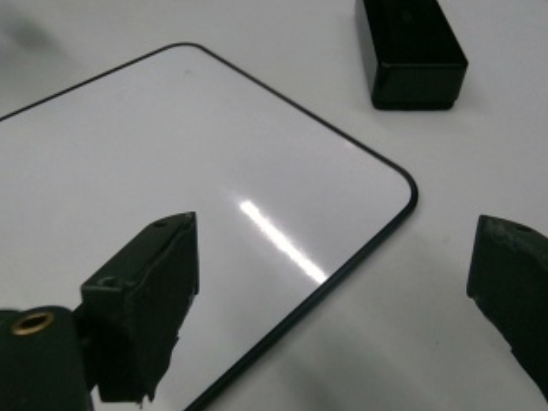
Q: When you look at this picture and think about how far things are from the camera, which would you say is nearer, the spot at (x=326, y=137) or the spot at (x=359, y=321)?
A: The spot at (x=359, y=321)
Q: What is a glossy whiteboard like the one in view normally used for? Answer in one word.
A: Writing
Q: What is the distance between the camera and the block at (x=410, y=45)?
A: Around 20.6 centimeters
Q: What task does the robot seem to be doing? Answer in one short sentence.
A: It seems to be working at a table with a board and a small block, perhaps to pick up the block or wipe the board.
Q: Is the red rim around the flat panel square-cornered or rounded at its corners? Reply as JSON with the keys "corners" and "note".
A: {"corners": "rounded", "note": "The rim is black, not red."}
